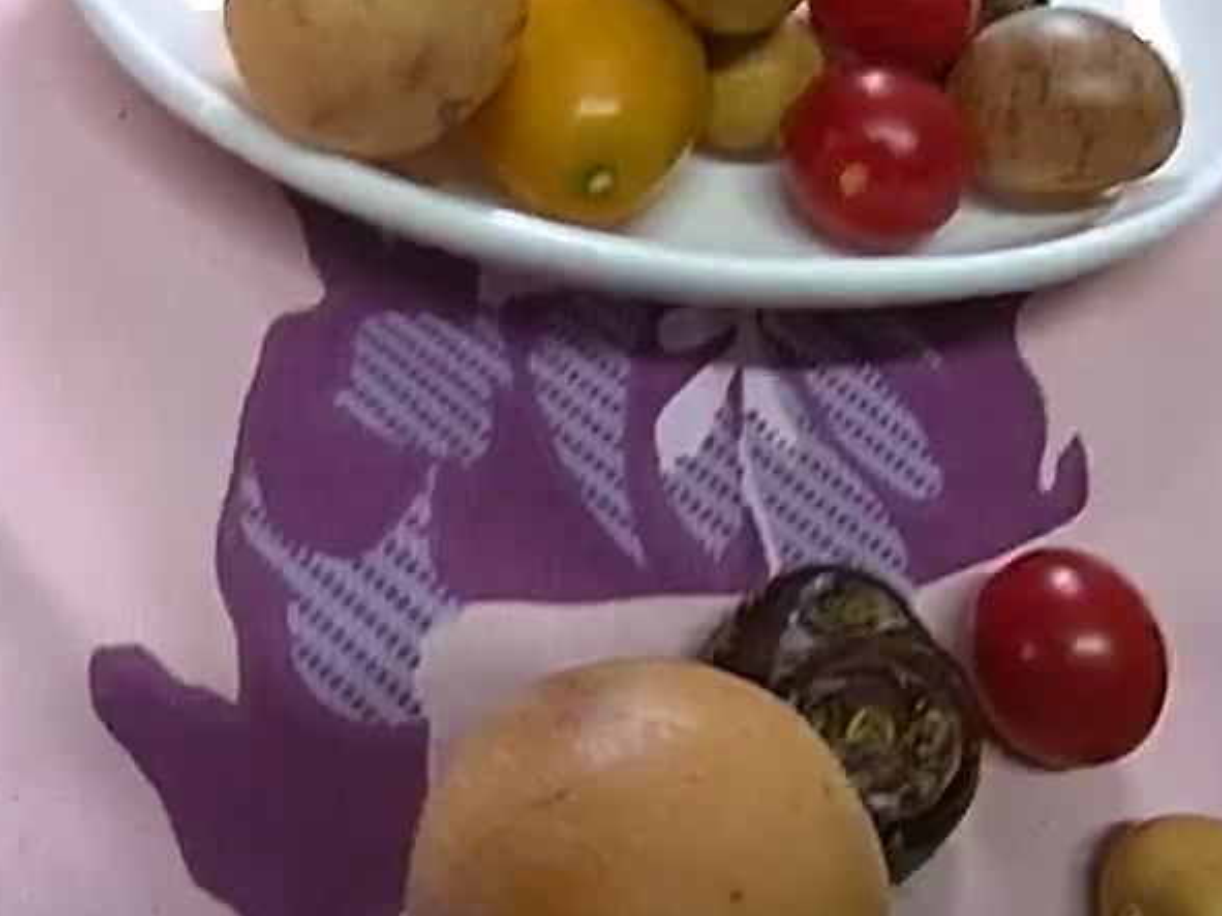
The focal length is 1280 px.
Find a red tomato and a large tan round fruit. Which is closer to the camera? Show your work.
Red tomato: at (1065, 646), depth ≈ 17.1 cm
Large tan round fruit: at (642, 879), depth ≈ 10.1 cm
Comparison: 10.1 < 17.1
Closer: large tan round fruit
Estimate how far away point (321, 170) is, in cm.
16.6
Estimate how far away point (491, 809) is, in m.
0.107
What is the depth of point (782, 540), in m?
0.193
